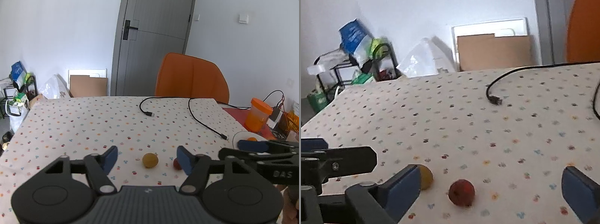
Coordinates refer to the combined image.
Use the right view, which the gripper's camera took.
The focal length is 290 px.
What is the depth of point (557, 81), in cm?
42.4
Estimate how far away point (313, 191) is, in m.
0.079
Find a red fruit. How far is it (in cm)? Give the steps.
Location: (462, 192)
Edge pixels: (449, 186), (474, 199)
Apparent size = √((474 - 449)² + (199 - 186)²) = 28 px
Actual size ≈ 2.5 cm
Depth = focal length × actual size / apparent size = 290 × 2.5 / 28 = 25.9 cm
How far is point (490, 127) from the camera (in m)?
0.353
